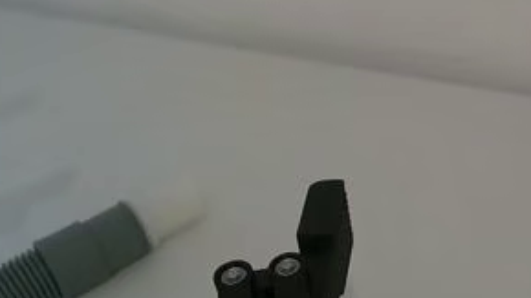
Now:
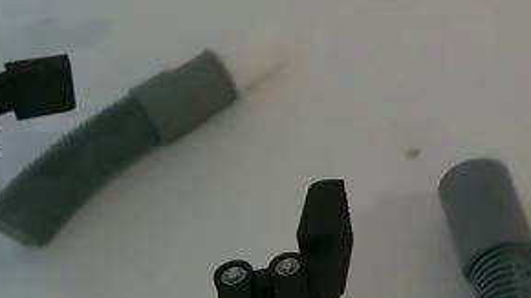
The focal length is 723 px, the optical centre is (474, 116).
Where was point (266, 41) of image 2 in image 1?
[187, 192]
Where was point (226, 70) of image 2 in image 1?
[140, 222]
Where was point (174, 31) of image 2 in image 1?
[94, 182]
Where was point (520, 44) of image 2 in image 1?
[443, 196]
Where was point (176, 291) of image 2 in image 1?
out of view
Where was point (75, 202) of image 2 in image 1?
out of view
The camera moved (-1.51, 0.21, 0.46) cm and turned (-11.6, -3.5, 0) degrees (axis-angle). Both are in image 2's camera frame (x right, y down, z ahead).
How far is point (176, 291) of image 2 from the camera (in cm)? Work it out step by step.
In image 1: out of view, so can't triangulate
Depth ≈ 24.9 cm
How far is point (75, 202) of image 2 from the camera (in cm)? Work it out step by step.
In image 1: out of view, so can't triangulate
Depth ≈ 26.8 cm
